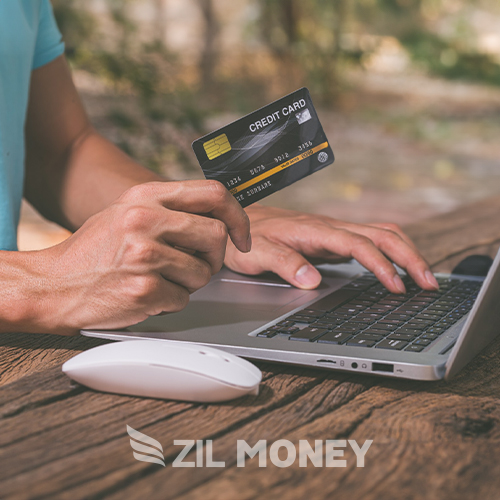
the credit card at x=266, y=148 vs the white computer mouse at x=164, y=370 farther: the credit card
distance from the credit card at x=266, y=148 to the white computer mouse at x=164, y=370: 20 cm
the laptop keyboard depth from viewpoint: 67 cm
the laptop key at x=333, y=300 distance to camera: 70 cm
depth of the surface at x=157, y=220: 61 cm
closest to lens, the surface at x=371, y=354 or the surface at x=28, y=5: the surface at x=371, y=354
